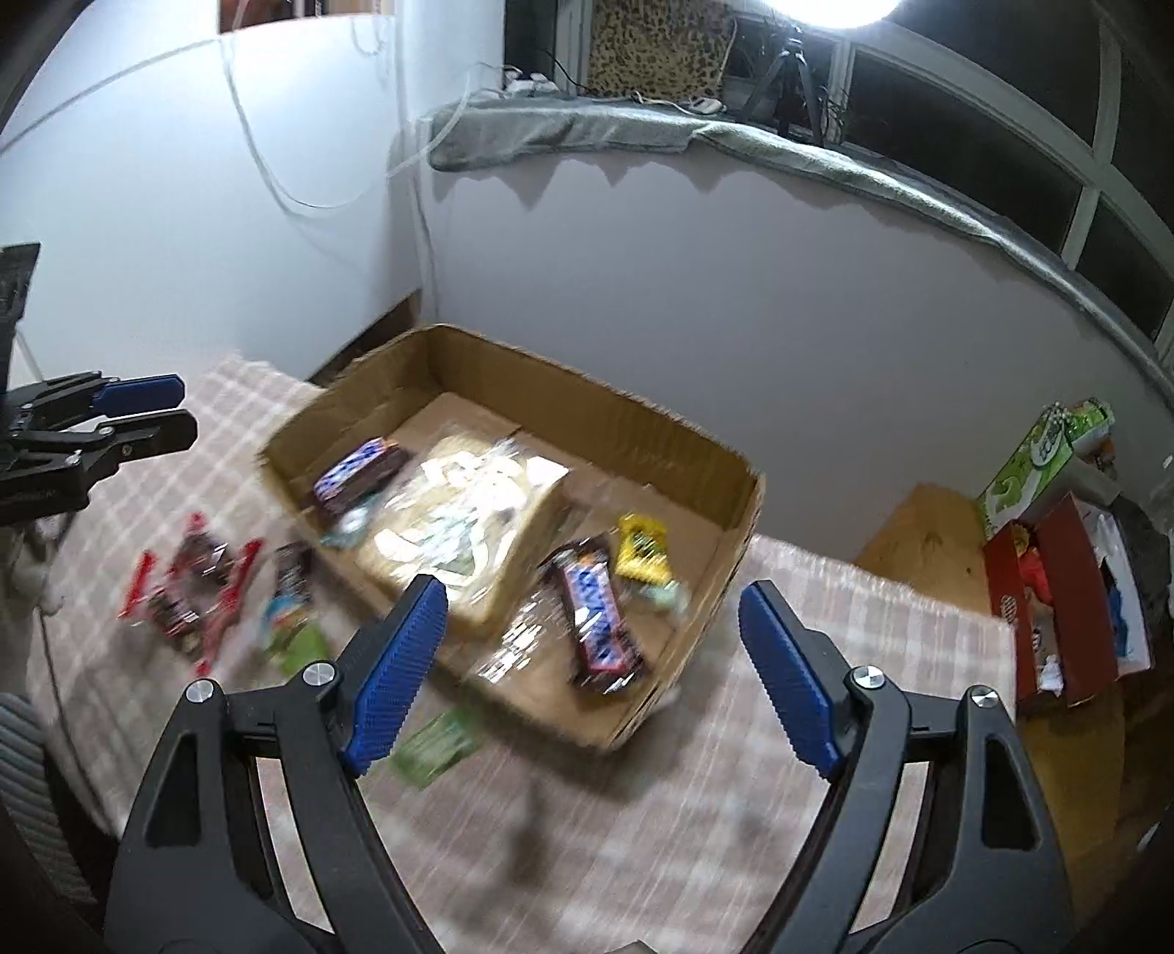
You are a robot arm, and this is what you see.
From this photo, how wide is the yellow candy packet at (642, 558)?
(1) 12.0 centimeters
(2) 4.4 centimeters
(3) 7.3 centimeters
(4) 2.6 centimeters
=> 4
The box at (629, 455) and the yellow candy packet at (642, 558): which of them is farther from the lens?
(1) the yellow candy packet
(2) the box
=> 2
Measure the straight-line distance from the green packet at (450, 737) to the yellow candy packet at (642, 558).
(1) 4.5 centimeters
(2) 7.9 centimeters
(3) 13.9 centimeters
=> 3
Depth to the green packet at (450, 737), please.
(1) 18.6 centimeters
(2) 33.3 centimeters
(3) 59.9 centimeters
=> 1
